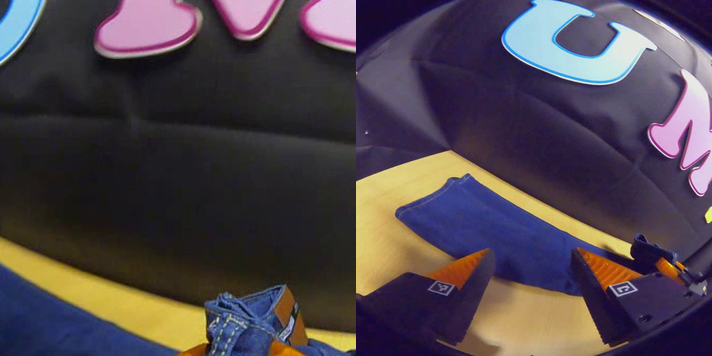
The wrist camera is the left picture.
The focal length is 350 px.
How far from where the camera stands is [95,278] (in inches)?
19.59

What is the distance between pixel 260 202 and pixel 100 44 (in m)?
0.26

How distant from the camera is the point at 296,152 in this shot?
0.954 feet

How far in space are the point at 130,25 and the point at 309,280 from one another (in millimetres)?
365

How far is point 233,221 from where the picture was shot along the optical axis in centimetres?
34.3

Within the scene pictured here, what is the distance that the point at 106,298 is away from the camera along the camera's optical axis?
0.44 m

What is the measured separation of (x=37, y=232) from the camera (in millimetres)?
526

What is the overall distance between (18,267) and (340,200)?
522 millimetres

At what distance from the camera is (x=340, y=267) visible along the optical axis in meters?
0.30

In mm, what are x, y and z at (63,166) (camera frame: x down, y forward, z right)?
(-18, 432, -153)

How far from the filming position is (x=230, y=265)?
1.198ft

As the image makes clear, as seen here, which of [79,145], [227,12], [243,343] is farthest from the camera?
[79,145]

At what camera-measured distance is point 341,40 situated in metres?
0.24

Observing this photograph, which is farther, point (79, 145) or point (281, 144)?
point (79, 145)

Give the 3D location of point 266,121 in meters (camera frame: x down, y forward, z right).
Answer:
(-0.059, 0.296, 0.079)

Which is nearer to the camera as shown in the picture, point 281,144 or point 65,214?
point 281,144

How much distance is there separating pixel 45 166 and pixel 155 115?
0.655ft

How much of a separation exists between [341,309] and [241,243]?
0.15 metres

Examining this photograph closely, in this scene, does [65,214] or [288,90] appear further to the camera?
[65,214]

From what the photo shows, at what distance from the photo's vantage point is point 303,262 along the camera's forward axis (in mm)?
323

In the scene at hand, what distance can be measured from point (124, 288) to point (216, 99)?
0.33 m

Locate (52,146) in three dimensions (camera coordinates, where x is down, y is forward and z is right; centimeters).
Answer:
(-4.8, 43.1, -17.1)

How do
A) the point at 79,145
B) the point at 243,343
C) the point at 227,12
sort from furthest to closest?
the point at 79,145
the point at 227,12
the point at 243,343
